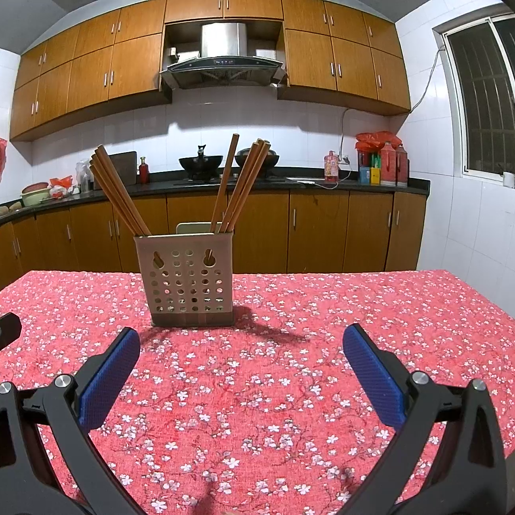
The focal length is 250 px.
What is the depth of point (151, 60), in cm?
125.3
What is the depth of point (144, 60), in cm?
124.7
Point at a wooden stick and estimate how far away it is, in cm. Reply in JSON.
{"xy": [265, 147], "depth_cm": 24.7}
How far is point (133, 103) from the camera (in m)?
1.554
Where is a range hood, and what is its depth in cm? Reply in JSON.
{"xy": [223, 63], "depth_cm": 126.1}
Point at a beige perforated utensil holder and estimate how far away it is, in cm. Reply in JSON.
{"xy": [186, 267], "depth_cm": 32.2}
